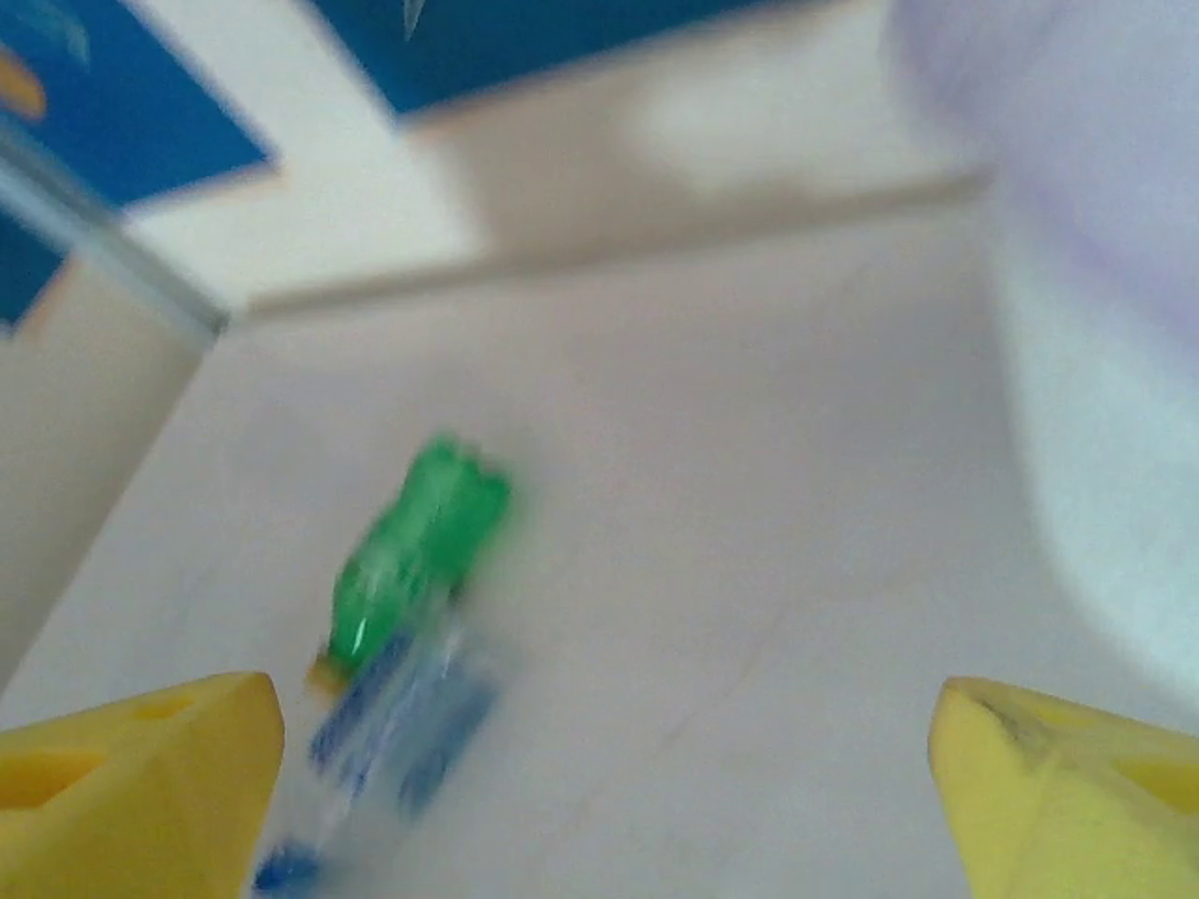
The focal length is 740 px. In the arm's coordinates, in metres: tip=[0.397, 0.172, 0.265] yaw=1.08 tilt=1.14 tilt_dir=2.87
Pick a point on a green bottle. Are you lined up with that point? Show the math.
Green bottle: at (418, 551)
Spot straight below the gripper: (881, 886)
Offset right in the picture ~ -0.206 m
Offset up in the picture ~ 0.162 m
Picture right, in the arm's axes = (cos(yaw), sin(yaw)) = (cos(1.08), sin(1.08)) = (0.471, 0.882)
Picture up, in the arm's axes = (-sin(yaw), cos(yaw)) = (-0.882, 0.471)
Move = offset right * picture right + offset up * picture up = -0.206 * (0.471, 0.882) + 0.162 * (-0.882, 0.471) = (-0.240, -0.105) m
New position = tip + move = (0.397, 0.172) + (-0.240, -0.105) = (0.157, 0.067) m
Length of the move = sqrt((-0.240)**2 + (-0.105)**2) = 0.262 m
Lined up (within 0.02 m)? 0.262 >= 0.02, so no
